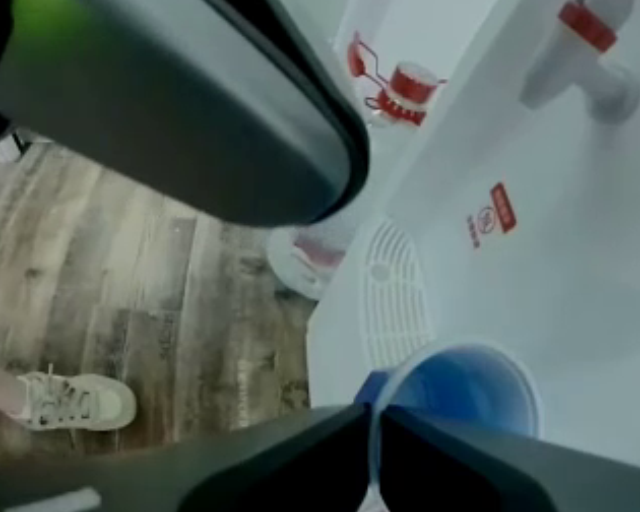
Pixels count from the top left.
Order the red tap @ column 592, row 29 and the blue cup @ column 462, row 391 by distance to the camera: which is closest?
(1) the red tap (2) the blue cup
(1) the red tap
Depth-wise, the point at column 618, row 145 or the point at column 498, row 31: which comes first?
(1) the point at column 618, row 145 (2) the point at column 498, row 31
(1) the point at column 618, row 145
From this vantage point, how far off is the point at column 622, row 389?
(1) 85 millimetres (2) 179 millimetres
(1) 85 millimetres
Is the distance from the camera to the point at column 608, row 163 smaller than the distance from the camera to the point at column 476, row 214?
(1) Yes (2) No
(1) Yes
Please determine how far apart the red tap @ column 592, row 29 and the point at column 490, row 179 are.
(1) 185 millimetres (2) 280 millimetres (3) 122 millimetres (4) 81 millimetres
(3) 122 millimetres
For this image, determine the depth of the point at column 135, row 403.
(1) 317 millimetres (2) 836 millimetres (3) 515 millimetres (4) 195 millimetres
(3) 515 millimetres
